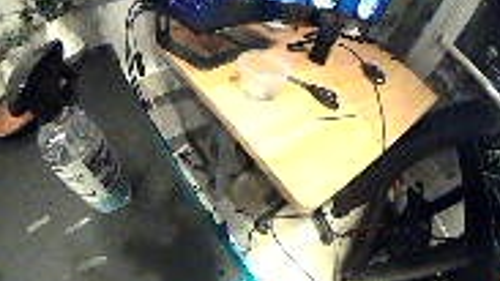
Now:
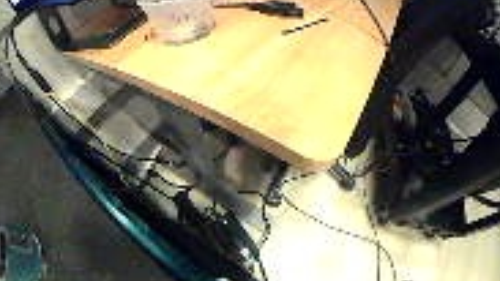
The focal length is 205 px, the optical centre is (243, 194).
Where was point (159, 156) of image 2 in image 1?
[184, 153]
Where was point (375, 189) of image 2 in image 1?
[348, 252]
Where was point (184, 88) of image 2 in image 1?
[247, 133]
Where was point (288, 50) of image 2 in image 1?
[315, 133]
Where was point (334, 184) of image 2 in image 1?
[316, 234]
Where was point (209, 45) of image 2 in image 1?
[270, 107]
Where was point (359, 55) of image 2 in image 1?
[361, 151]
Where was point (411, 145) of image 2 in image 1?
[390, 227]
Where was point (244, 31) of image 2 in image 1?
[295, 105]
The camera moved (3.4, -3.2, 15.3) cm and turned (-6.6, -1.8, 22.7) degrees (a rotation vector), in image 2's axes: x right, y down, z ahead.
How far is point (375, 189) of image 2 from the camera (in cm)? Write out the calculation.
Same point in image 1: (348, 252)
Lens distortion: too large to triangulate
Depth by eye ≈ 98.2 cm
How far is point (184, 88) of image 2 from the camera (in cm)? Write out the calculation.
Same point in image 1: (247, 133)
Lens distortion: too large to triangulate
Depth by eye ≈ 22.1 cm
